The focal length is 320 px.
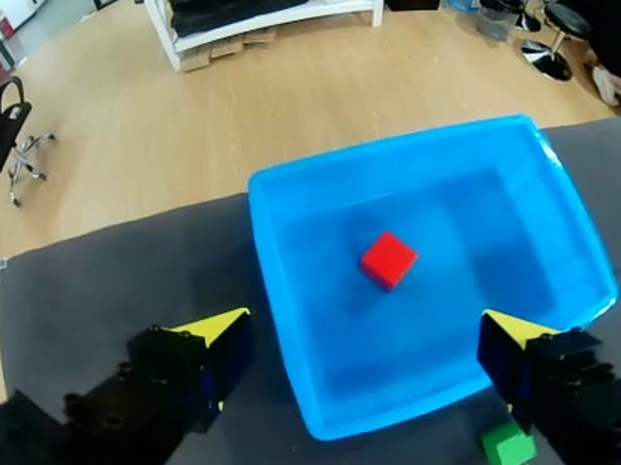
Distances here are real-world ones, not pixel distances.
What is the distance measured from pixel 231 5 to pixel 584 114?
1.87 m

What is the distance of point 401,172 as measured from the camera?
22.5cm

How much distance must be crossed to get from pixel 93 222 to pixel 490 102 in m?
1.82

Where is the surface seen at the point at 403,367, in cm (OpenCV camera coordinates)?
(6.4, 10.1, 21.0)

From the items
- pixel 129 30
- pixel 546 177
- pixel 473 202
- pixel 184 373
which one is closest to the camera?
pixel 184 373

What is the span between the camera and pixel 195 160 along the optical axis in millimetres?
1176

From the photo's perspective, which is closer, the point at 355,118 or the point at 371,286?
the point at 371,286

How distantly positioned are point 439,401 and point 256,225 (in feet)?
0.47

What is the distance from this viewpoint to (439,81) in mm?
1194

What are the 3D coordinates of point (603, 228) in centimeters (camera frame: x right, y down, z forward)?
(30.0, 0.5, 22.2)

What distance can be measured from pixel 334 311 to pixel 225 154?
3.486 feet

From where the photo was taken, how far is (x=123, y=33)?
5.520 ft

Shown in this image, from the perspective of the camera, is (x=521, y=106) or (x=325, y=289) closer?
(x=325, y=289)

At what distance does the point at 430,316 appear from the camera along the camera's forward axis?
221mm

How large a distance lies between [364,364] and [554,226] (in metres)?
0.18

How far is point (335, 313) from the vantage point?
0.752ft

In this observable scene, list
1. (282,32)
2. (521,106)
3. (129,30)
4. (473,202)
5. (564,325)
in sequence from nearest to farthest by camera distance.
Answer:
(564,325) → (473,202) → (521,106) → (282,32) → (129,30)

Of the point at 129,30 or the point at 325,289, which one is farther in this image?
the point at 129,30

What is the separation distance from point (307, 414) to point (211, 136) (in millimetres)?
1233

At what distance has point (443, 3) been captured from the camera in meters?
1.42

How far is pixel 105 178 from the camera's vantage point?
1214 mm

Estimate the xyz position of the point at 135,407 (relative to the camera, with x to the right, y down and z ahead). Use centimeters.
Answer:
(-4.3, 4.1, 5.7)

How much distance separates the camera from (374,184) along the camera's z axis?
0.23 meters
